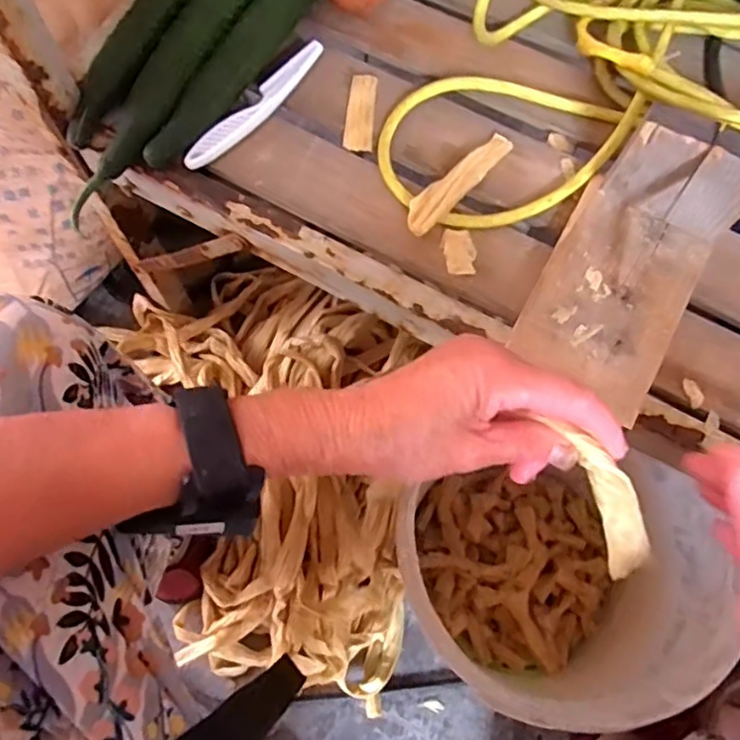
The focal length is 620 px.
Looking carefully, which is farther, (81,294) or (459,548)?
(81,294)

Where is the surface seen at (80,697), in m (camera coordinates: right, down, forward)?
(-0.133, 0.151, 0.277)

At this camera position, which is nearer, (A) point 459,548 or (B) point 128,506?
(B) point 128,506

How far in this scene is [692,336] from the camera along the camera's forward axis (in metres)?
0.405

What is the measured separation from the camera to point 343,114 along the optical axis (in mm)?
451

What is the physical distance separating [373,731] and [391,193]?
1.758 ft

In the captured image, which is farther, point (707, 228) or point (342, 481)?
point (342, 481)

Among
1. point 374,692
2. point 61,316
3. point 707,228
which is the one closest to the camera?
point 61,316

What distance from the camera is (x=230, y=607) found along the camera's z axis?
633 mm

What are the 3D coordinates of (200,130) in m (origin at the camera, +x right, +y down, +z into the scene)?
(-0.117, -0.164, 0.431)

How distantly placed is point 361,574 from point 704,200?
43.6 cm

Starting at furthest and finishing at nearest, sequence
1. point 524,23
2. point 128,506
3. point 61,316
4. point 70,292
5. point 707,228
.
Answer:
point 70,292
point 524,23
point 707,228
point 61,316
point 128,506

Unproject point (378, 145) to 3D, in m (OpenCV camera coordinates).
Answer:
(0.005, -0.156, 0.442)

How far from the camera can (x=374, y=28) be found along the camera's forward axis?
0.478 m

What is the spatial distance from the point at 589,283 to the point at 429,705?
1.584 ft

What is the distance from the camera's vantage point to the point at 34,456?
0.242m

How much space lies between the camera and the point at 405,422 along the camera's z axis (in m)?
0.266

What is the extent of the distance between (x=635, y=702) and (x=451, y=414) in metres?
0.332

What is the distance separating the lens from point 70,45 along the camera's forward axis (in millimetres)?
532

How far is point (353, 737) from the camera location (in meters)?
0.631

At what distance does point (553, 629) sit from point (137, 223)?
56.1 cm

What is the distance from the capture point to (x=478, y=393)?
26.5cm

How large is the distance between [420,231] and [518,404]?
0.584ft
